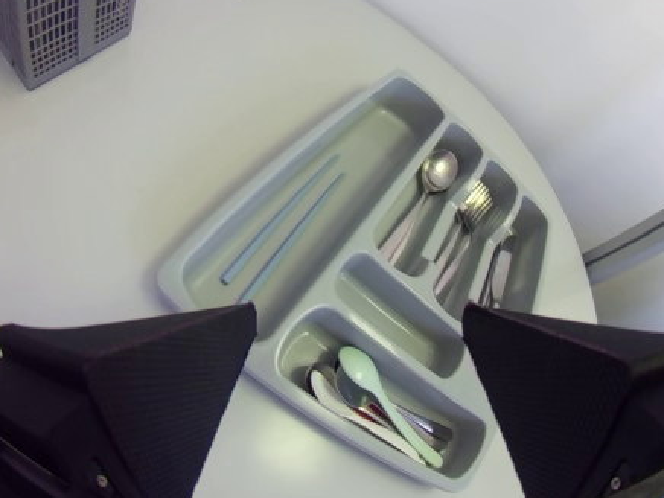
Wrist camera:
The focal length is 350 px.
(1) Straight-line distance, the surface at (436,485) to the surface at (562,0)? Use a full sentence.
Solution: In the real scene, the surface at (436,485) and the surface at (562,0) are separated by 29.0 inches, point to point.
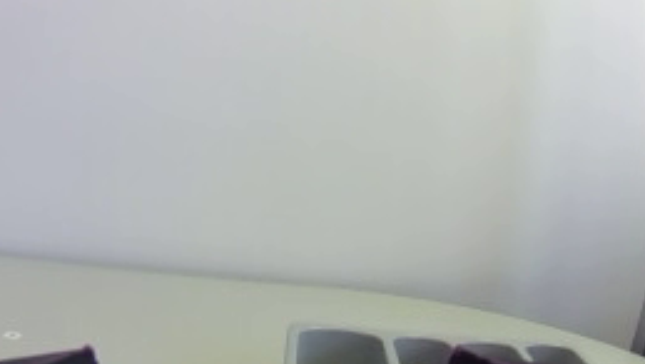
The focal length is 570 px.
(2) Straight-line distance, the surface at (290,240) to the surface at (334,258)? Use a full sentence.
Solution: In the real scene, the surface at (290,240) and the surface at (334,258) are separated by 2.8 inches, point to point.
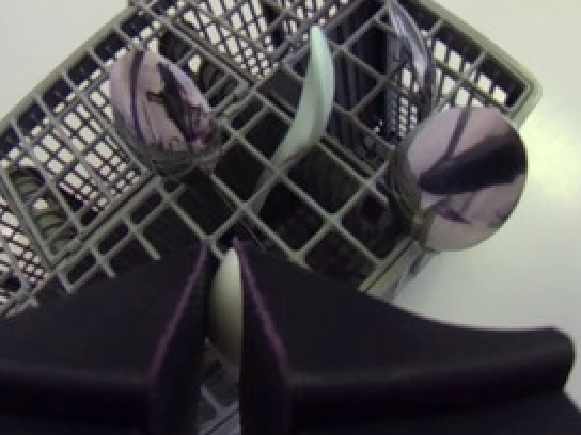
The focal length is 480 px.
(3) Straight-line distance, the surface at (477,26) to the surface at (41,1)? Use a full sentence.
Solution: In the real scene, the surface at (477,26) and the surface at (41,1) are separated by 14.5 inches, point to point.
